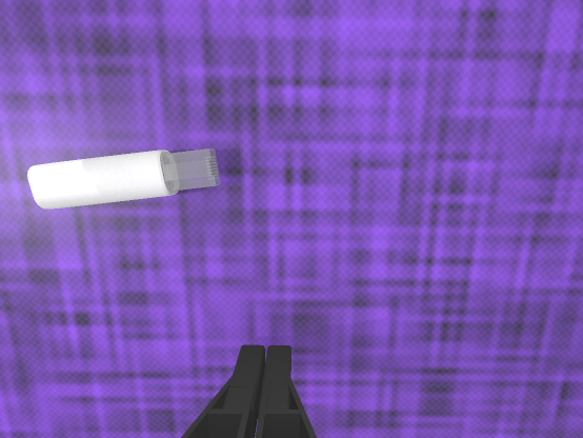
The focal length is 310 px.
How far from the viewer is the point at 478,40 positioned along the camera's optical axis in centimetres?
10.0

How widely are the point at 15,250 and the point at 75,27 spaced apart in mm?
80

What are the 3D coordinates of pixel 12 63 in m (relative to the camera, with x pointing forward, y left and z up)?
(0.107, 0.090, 0.050)

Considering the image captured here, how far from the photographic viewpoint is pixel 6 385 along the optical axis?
0.424ft

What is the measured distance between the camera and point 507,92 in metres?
0.103

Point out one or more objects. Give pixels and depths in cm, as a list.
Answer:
- plug (121,177): 10.0 cm

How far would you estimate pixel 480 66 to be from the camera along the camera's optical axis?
0.102 metres

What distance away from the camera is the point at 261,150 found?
109 millimetres

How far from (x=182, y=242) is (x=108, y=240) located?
2.7 cm

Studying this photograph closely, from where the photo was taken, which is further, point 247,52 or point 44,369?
point 44,369

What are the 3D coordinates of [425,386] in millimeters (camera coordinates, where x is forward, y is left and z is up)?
(123, -55, -69)

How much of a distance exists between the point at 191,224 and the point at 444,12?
0.108 meters

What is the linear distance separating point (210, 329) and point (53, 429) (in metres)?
0.083

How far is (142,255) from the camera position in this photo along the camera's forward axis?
117 mm

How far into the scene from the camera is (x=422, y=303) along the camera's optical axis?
0.117m

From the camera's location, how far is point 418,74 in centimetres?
10.3
